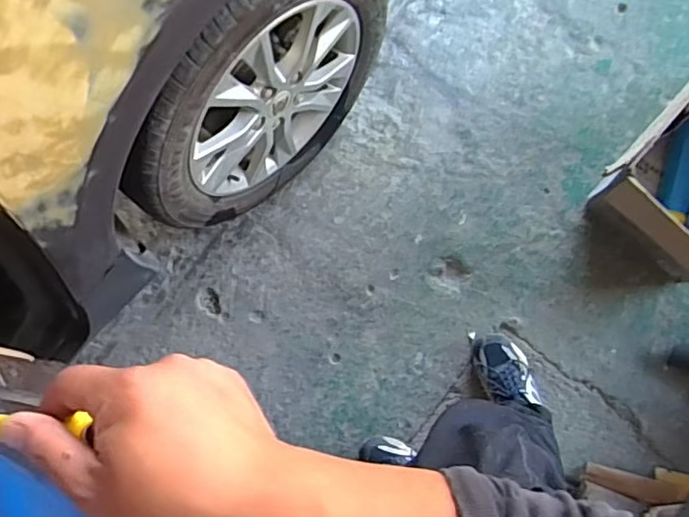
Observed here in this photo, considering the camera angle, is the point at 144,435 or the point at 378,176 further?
the point at 378,176

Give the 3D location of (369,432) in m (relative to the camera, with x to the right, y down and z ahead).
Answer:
(0.057, 0.397, 1.321)

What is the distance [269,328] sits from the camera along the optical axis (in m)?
1.39

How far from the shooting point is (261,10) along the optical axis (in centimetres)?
83.2

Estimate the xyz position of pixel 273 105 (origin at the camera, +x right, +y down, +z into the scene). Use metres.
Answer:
(-0.131, -0.287, 1.087)

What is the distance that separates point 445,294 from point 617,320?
0.39 m

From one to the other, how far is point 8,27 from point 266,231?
2.910ft

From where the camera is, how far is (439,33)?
1367mm

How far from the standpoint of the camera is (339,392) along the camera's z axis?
1345mm

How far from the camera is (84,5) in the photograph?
57.8cm

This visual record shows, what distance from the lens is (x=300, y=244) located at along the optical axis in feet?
4.58

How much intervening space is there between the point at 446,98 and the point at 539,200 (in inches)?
12.87

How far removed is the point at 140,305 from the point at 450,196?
2.604 ft

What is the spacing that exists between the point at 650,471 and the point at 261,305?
0.94 meters

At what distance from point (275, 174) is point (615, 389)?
2.922 feet

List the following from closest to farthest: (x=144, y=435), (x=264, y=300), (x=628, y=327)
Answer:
(x=144, y=435)
(x=628, y=327)
(x=264, y=300)

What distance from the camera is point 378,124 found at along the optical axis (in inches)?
54.41

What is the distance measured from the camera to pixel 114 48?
0.63 meters

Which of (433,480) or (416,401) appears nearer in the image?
(433,480)

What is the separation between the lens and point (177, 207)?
1.04 m

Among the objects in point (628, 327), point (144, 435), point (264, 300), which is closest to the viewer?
point (144, 435)

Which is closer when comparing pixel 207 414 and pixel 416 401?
pixel 207 414

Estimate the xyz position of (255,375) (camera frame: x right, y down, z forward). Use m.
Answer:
(-0.207, 0.276, 1.378)
